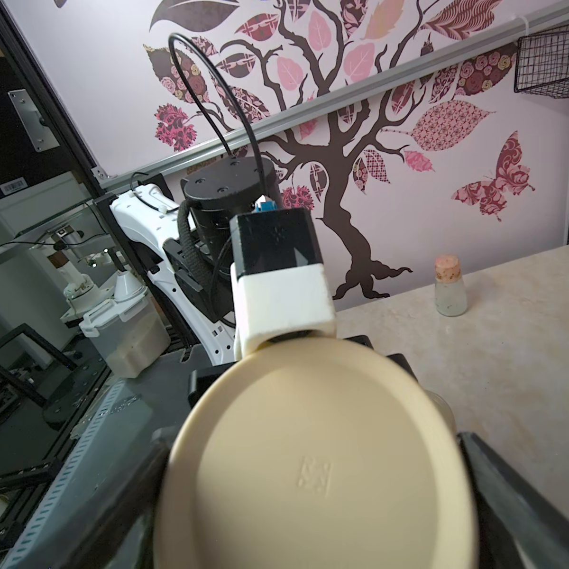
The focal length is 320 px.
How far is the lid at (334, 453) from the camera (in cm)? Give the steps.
True size ≈ 7.8 cm
Endpoints: (171, 453), (460, 453)
Size in the image = 460 - 171 = 289 px
Depth = focal length * true size / size in the image = 320 * 7.8 / 289 = 8.6 cm
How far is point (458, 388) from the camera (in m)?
0.539
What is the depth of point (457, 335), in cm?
62.7
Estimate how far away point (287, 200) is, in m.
0.734
